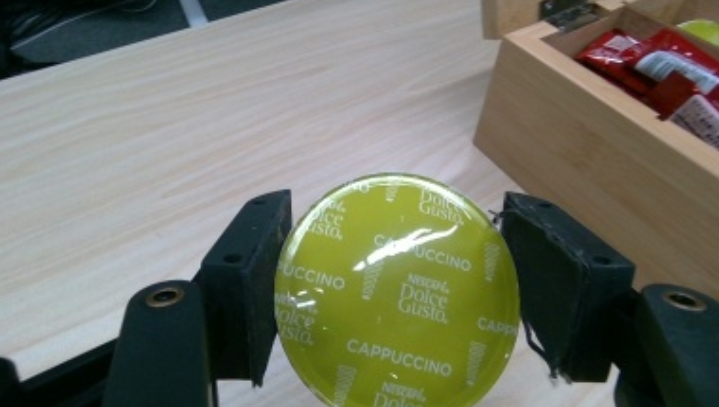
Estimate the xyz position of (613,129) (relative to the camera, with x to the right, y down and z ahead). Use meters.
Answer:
(0.108, -0.031, 0.172)

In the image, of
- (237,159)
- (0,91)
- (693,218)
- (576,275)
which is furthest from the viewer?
(0,91)

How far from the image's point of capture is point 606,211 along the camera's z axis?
0.632ft

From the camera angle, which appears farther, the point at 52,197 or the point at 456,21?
the point at 456,21

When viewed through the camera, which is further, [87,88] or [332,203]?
[87,88]

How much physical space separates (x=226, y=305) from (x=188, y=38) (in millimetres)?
337

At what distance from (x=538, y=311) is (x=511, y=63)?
6.31 inches

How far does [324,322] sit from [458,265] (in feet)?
0.088

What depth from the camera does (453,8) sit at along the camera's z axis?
0.369 m

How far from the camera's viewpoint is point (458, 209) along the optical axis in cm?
8.0

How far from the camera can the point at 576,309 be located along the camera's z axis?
0.228ft

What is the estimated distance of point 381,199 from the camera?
80mm

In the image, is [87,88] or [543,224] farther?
[87,88]

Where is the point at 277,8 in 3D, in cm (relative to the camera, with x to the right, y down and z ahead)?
(-7.5, -17.7, 37.2)

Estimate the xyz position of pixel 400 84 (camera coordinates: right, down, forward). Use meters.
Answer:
(0.030, -0.087, 0.300)

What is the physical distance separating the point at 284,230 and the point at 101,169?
21.6cm

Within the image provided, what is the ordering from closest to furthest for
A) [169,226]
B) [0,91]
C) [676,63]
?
1. [676,63]
2. [169,226]
3. [0,91]

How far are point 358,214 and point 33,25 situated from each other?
6.598 feet

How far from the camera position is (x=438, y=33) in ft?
1.128

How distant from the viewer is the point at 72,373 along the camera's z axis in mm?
61

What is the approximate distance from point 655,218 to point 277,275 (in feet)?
0.559

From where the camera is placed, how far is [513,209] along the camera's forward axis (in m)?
0.091

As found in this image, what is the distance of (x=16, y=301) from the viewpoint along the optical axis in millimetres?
199
